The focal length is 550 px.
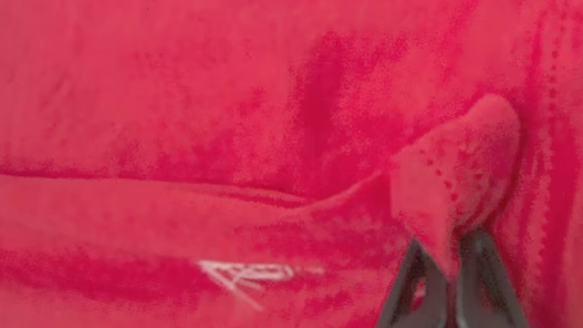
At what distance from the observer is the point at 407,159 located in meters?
0.09

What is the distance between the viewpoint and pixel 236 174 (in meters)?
0.12

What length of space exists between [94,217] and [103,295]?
1.8 centimetres

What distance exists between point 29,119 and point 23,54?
0.02 m

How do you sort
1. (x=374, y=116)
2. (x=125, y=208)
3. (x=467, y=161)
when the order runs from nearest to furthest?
(x=467, y=161) < (x=374, y=116) < (x=125, y=208)

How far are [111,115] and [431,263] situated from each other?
3.45 inches

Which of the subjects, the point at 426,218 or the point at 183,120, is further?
the point at 183,120

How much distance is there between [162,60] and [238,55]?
2.0cm

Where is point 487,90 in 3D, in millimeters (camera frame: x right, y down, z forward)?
(36, -14, 99)

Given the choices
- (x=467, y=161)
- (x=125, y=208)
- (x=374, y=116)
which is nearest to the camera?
(x=467, y=161)

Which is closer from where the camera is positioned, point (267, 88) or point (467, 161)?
point (467, 161)

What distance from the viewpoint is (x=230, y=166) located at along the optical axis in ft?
0.41

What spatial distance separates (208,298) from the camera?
0.12 m

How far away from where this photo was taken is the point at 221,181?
0.12 m

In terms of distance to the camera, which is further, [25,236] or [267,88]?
[25,236]

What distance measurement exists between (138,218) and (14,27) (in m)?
0.07

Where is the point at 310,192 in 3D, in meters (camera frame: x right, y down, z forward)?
(0.004, 0.006, 0.114)

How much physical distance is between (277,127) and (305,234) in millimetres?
24

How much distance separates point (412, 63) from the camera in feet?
0.36

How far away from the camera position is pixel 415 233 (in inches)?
3.63

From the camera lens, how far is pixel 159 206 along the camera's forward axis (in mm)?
127

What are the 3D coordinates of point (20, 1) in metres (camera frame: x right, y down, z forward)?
(-0.067, -0.041, 0.163)

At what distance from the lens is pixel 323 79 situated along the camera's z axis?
0.12 meters
